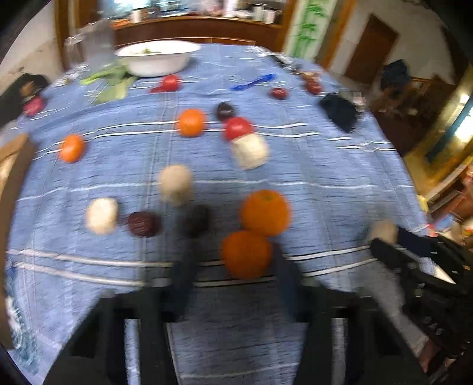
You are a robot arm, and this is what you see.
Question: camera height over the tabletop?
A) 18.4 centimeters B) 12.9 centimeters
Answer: B

